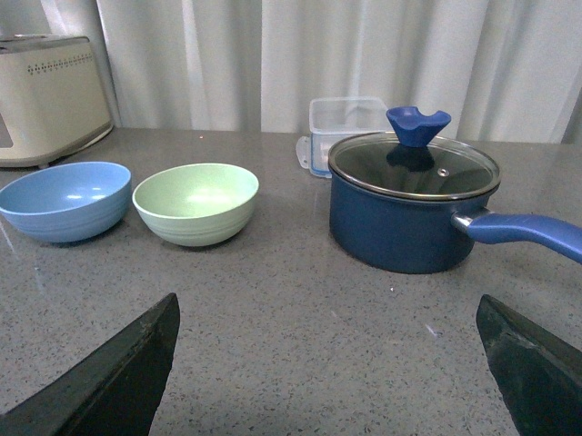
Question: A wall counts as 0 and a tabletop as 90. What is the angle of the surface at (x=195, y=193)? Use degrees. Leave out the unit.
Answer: 34

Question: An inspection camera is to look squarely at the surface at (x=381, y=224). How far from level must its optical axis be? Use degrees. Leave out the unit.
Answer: 5

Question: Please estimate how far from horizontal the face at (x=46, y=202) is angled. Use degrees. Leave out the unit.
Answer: 52

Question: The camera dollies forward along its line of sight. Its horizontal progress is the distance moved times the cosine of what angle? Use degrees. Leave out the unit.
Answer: 30

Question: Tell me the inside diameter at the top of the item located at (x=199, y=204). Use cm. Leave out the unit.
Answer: 12

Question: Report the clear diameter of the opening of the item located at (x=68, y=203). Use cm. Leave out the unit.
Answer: 13

